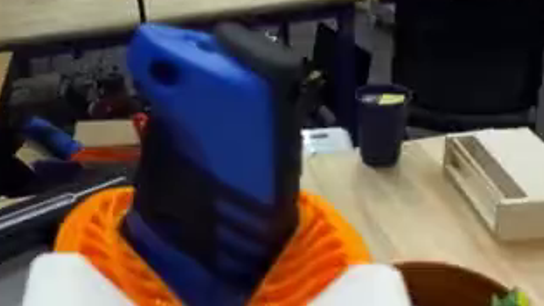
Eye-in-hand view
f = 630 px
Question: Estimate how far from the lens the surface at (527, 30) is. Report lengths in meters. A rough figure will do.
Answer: ~1.85 meters.

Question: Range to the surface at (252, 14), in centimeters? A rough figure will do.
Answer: ~220 centimeters.

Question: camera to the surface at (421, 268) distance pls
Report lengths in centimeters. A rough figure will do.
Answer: ~56 centimeters.

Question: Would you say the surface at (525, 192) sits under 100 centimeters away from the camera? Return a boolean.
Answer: True

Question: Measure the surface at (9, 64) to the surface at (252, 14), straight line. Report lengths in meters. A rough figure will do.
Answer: ~0.83 meters.

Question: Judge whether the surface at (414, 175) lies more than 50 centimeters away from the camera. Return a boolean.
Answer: True

